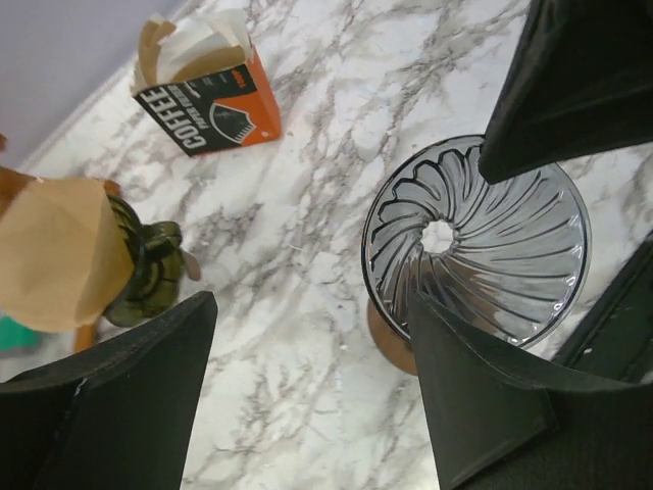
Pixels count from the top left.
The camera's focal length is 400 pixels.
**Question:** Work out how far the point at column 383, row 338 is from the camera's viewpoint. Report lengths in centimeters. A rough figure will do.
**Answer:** Looks like 32 centimeters.

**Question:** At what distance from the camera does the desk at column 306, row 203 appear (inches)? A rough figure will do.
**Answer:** 20 inches.

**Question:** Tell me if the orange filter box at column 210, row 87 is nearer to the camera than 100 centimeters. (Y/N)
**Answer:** Y

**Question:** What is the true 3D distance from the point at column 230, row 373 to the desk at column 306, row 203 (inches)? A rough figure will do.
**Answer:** The distance is about 9 inches.

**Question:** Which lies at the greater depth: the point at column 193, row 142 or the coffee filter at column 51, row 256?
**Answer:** The point at column 193, row 142 is farther.

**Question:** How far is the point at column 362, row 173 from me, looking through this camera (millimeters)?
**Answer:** It's about 514 millimeters away.

